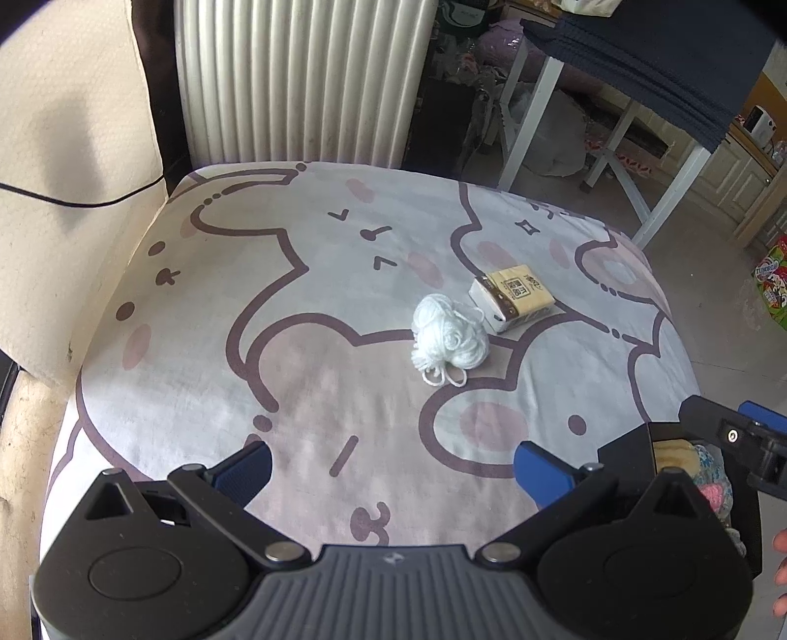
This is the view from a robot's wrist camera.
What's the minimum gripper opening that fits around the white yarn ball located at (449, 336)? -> About 6.1 cm
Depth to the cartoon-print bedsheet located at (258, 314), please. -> About 31.4 cm
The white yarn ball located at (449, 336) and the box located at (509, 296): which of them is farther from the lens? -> The box
